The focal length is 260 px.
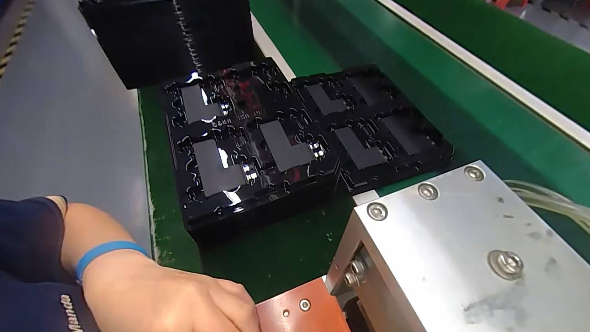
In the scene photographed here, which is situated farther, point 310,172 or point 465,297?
point 310,172

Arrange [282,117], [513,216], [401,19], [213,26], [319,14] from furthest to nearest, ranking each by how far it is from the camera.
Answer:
[319,14]
[401,19]
[213,26]
[282,117]
[513,216]

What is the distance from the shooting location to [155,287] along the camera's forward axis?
19.0 cm

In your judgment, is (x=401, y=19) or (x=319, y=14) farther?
(x=319, y=14)

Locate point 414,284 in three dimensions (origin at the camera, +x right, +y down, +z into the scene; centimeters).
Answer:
(4.8, 4.8, 10.4)

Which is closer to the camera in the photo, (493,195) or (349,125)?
(493,195)

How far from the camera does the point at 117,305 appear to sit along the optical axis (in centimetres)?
18.5

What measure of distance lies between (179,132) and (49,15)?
38.3 cm

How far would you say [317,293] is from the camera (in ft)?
0.74

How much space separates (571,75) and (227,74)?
83.6cm

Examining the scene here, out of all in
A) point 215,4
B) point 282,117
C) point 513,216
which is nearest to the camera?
point 513,216

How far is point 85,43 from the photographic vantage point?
52.5 cm

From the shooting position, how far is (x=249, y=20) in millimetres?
594

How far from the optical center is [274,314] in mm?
216

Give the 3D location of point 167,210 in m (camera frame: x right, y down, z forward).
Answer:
(-0.194, 0.067, 0.393)

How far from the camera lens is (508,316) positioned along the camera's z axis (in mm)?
99

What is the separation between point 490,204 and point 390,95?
0.47 meters

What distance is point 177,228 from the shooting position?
37.4 cm

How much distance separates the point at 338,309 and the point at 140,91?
22.46 inches

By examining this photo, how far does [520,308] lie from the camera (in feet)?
0.33

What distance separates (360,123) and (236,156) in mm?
253

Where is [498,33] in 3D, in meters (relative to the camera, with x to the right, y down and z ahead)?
(0.564, -0.369, 0.720)

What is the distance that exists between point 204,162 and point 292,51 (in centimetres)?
101.4
